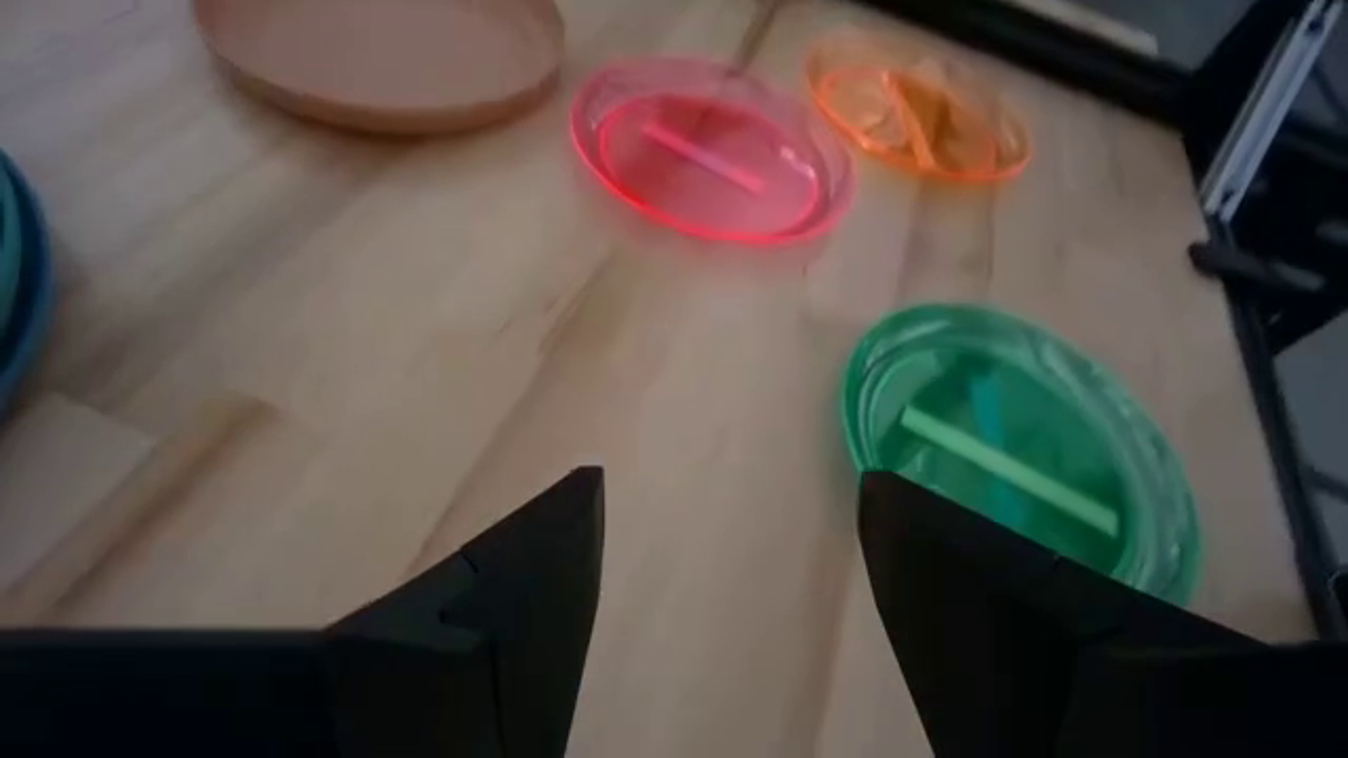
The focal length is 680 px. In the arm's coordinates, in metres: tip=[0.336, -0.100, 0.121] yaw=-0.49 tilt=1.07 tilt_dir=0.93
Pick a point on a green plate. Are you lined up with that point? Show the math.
Green plate: pixel (1012, 445)
Going straight down, the gripper lands at: (604, 709)
Gap right in the picture: about 0.166 m
Gap up in the picture: about 0.114 m
Picture right, in the arm's axes = (cos(yaw), sin(yaw)) = (cos(-0.49), sin(-0.49)) = (0.882, -0.471)
Picture up, in the arm's axes = (-sin(yaw), cos(yaw)) = (0.471, 0.882)
Move = gap right * picture right + gap up * picture up = 0.166 * (0.882, -0.471) + 0.114 * (0.471, 0.882) = (0.200, 0.022) m
New position = tip + move = (0.336, -0.100) + (0.200, 0.022) = (0.536, -0.078) m
Length of the move = sqrt(0.200^2 + 0.022^2) = 0.201 m
Lined up (within 0.02 m)? 0.201 >= 0.02, so no
